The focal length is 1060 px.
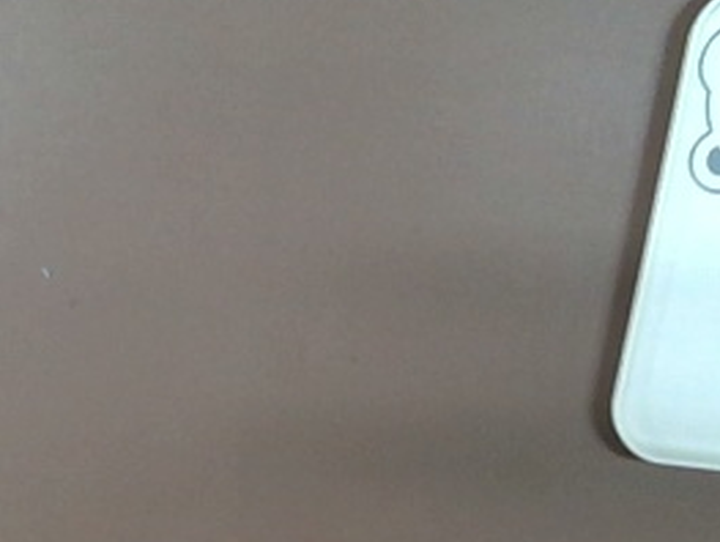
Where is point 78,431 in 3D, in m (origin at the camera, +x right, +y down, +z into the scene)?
(-0.161, 0.091, 0.587)

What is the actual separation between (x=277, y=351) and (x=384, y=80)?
0.159 m

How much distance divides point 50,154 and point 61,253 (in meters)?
0.054

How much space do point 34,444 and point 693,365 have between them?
1.249 feet

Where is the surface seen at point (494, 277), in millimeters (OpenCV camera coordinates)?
(73, 5, 618)

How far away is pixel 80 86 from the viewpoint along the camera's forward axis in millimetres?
568

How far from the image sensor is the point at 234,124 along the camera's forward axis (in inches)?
23.00

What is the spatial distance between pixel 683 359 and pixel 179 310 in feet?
0.948

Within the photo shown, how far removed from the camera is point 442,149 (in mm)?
606

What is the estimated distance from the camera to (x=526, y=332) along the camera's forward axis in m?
0.625

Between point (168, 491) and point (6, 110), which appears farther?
point (168, 491)

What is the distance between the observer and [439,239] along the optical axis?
611mm

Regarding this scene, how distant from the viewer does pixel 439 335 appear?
61.7cm

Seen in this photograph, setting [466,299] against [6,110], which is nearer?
[6,110]

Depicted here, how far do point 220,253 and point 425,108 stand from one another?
137mm

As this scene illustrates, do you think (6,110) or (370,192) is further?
(370,192)

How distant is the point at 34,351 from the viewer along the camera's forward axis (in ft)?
1.896

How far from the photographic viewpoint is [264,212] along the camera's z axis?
592mm

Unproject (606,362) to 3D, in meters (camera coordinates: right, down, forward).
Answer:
(0.138, 0.054, 0.635)

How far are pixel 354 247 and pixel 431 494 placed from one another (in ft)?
0.498

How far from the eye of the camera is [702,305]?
2.096ft
